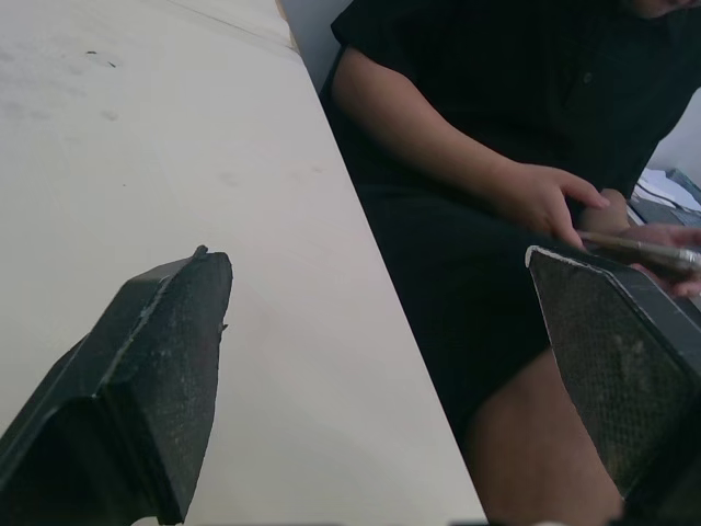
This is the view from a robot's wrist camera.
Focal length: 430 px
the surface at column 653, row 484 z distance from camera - 63 millimetres
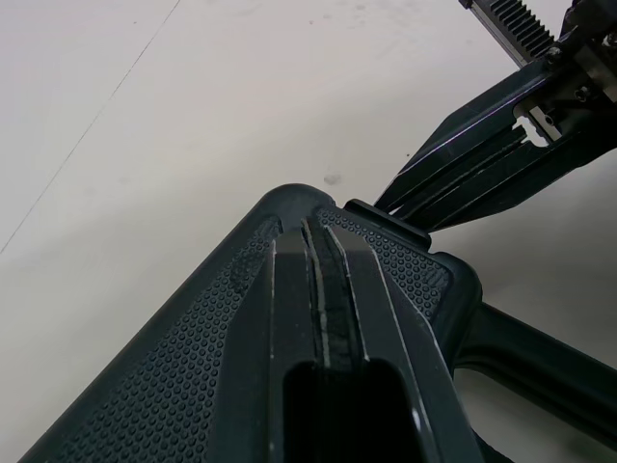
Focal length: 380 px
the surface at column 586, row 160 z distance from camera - 111 millimetres
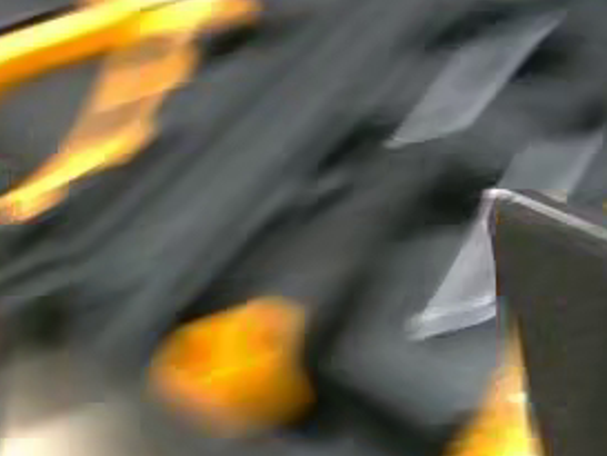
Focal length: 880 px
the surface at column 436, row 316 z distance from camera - 173 millimetres
